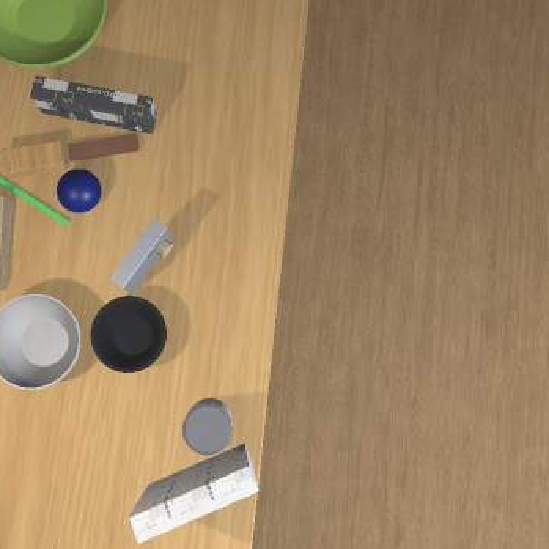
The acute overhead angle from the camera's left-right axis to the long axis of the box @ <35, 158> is 10°.
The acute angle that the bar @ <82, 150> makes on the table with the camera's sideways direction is 10°.
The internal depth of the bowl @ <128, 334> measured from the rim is 4.6 cm.
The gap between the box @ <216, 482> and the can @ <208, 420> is 1.6 cm.
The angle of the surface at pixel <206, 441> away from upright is 90°.
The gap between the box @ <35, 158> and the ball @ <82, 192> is 1.6 cm.
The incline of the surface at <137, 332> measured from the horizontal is 0°.
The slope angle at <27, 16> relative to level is 0°.
